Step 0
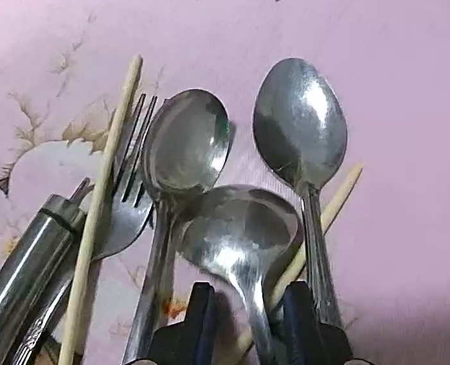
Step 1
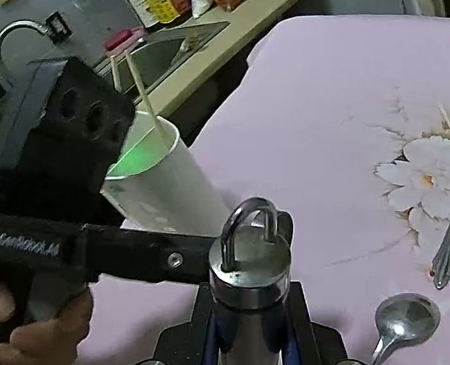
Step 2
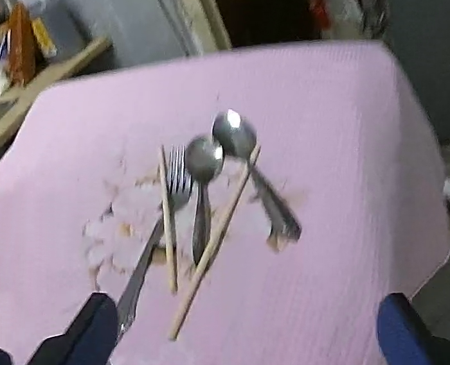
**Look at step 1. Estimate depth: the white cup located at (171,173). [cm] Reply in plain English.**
Roughly 28.8 centimetres from the viewpoint.

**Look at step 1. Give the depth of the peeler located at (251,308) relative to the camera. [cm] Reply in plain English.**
Roughly 8.9 centimetres.

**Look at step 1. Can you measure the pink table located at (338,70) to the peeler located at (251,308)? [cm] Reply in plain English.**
About 43.7 centimetres apart.

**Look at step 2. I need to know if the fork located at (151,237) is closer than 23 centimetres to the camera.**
nope

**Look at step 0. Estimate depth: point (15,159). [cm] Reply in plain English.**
I'd say 17.1 centimetres.

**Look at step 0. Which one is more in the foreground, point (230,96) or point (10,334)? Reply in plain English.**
Going with point (10,334).

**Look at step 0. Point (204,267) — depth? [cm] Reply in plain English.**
Looks like 13.0 centimetres.

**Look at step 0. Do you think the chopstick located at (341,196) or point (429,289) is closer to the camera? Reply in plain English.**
Point (429,289) is closer.

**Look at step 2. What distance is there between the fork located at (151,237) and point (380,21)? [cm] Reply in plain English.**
I get 156.4 centimetres.

